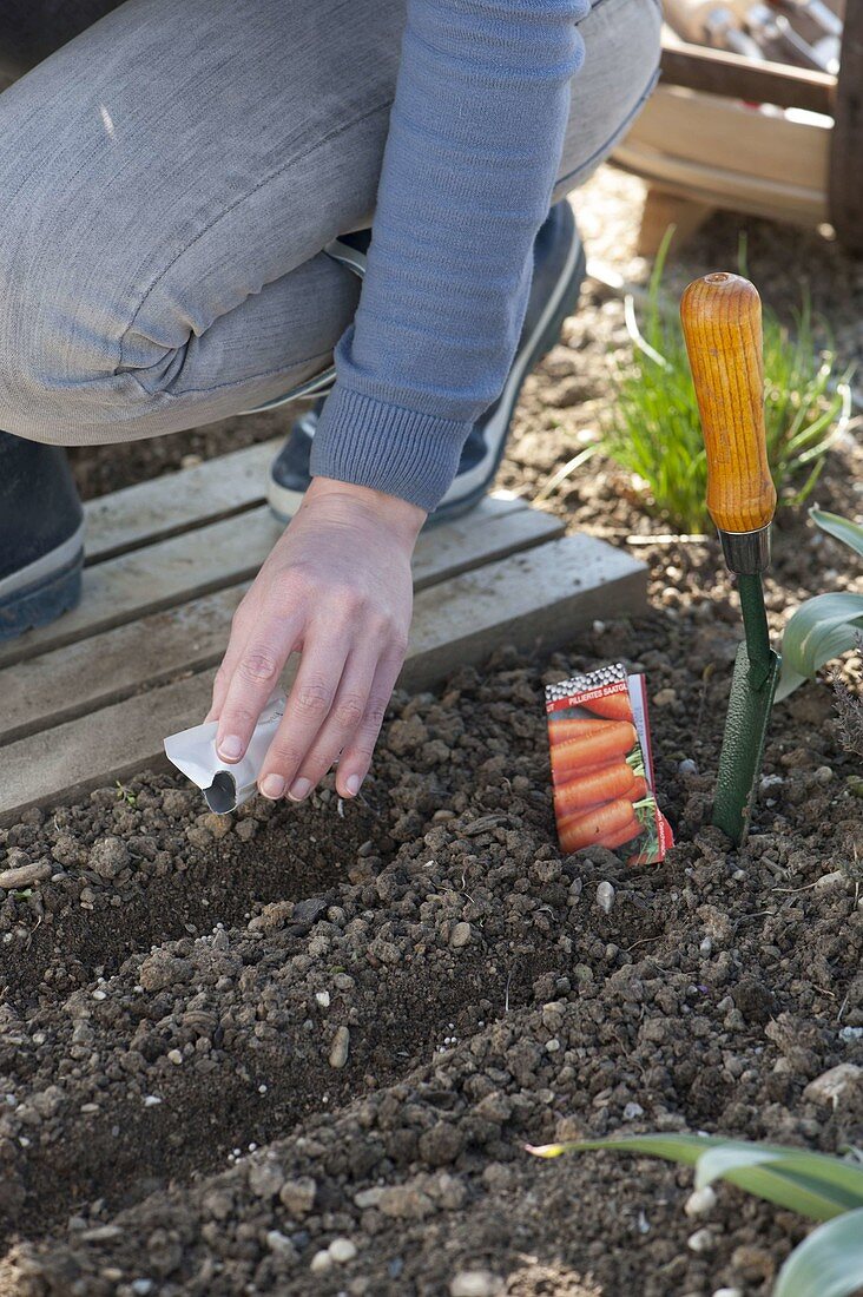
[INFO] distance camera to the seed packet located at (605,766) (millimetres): 1185
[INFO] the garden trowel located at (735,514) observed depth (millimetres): 1077
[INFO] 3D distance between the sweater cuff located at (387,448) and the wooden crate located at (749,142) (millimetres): 827
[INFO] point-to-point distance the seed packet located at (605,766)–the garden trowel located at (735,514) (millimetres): 180
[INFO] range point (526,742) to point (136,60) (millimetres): 452
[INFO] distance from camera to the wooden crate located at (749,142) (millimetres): 1817
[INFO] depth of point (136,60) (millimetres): 1201
